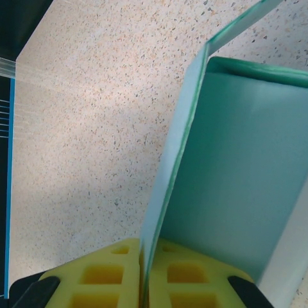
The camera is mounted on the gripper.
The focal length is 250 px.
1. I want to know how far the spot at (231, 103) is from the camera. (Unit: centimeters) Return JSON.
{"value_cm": 9.6}
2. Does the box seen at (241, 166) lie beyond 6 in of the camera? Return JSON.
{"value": false}
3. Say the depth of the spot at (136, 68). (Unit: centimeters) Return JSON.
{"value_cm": 28.5}
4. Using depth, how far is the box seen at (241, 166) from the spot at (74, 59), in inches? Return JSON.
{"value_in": 15.2}
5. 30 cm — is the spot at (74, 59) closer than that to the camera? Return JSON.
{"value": false}
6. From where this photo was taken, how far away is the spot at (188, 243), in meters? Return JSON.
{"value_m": 0.094}
